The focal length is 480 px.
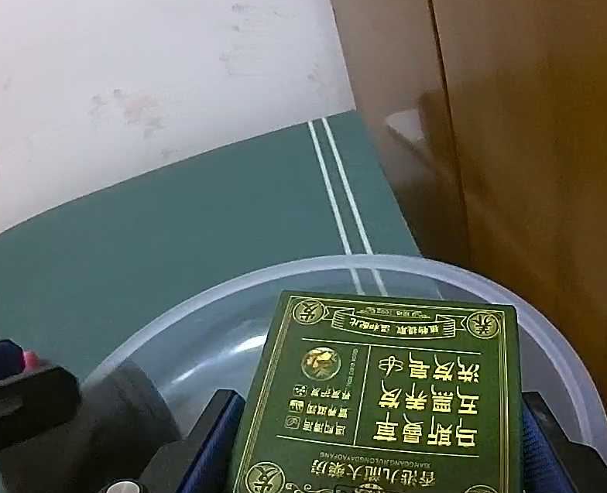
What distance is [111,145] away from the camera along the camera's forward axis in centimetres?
66.0

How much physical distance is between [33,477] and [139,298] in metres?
0.185

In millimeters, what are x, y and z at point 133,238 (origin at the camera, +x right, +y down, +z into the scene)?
(-137, -7, 366)

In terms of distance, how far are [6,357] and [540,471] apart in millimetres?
191

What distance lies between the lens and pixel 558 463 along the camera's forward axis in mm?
74

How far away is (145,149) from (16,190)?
0.241 m

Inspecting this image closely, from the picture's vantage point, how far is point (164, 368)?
0.231 metres

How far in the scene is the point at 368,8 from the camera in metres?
0.361

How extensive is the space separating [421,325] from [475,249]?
0.177m

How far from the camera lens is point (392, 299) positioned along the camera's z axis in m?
0.122

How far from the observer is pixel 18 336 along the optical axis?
33.1cm

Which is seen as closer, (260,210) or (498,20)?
(498,20)

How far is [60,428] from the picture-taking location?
0.144 metres

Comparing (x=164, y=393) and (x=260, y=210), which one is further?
(x=260, y=210)

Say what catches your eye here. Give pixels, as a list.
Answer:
- clear plastic bowl (576,367)

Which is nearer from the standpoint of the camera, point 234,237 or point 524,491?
point 524,491

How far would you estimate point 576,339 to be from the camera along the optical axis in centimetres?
16.9

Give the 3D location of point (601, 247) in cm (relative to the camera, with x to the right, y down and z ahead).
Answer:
(9.7, -0.1, 13.4)
